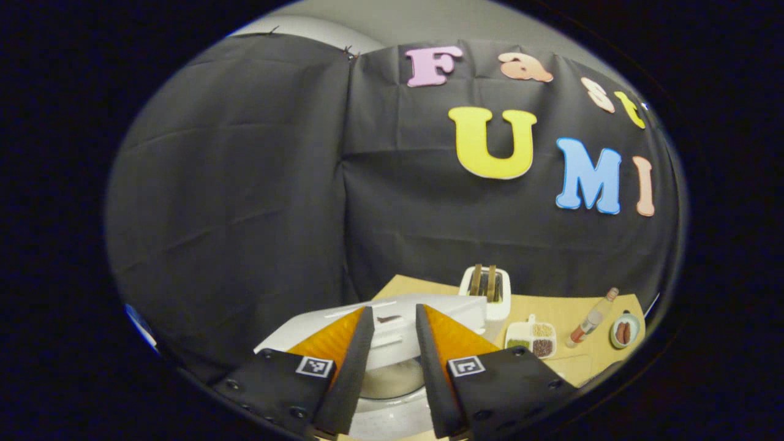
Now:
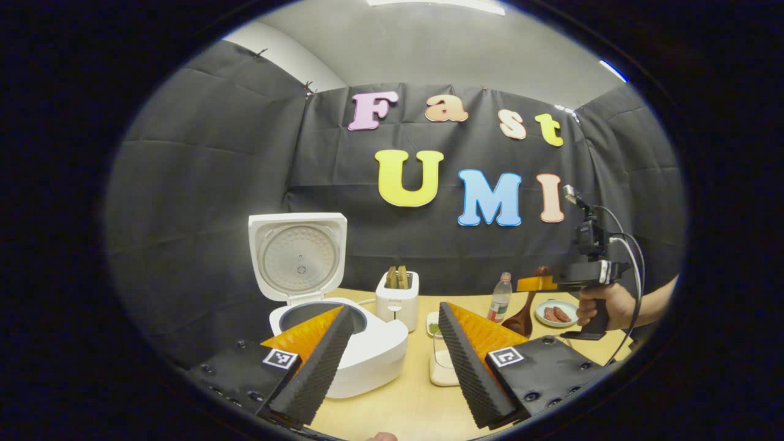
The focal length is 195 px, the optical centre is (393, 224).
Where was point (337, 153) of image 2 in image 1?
[399, 113]
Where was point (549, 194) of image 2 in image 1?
[644, 181]
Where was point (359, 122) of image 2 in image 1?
[421, 78]
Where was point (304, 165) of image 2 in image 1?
[359, 129]
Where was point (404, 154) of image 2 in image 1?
[487, 113]
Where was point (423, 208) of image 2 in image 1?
[514, 182]
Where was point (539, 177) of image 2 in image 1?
[635, 160]
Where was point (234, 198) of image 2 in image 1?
[272, 176]
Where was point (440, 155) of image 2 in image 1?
[532, 117]
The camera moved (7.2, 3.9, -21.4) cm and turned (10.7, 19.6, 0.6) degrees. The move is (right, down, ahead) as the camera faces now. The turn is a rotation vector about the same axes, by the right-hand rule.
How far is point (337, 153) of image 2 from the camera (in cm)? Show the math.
Match in image 1: (399, 113)
Lens distortion: too large to triangulate
Depth ≈ 100.9 cm
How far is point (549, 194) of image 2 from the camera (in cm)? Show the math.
Match in image 1: (644, 181)
Lens distortion: too large to triangulate
Depth ≈ 86.5 cm
